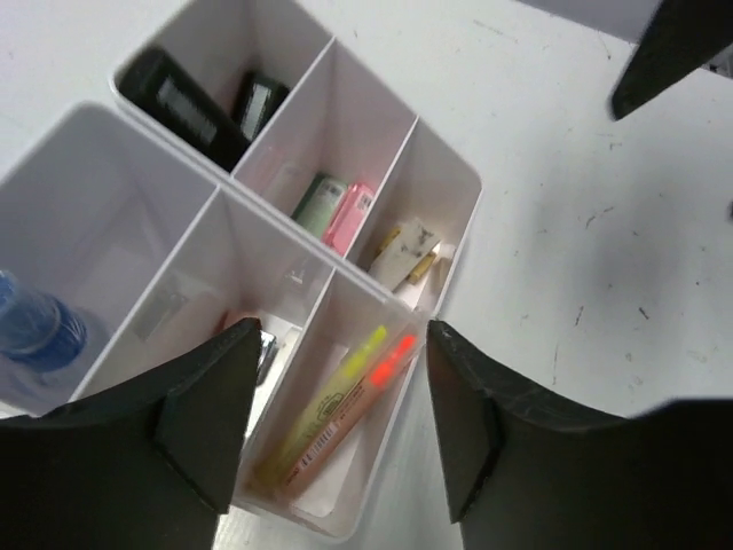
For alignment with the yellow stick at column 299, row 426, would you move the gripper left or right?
Left

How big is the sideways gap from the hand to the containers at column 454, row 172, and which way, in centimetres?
5.8 centimetres to the right

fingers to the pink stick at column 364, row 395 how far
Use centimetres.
6.0 centimetres

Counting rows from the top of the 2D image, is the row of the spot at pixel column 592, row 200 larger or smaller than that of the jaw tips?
Smaller

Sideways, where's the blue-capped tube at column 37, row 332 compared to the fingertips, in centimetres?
9.1 centimetres to the left

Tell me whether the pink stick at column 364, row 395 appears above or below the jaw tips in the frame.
Below

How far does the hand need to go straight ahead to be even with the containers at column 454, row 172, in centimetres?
12.2 centimetres

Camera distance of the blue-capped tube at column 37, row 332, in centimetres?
13.4 centimetres

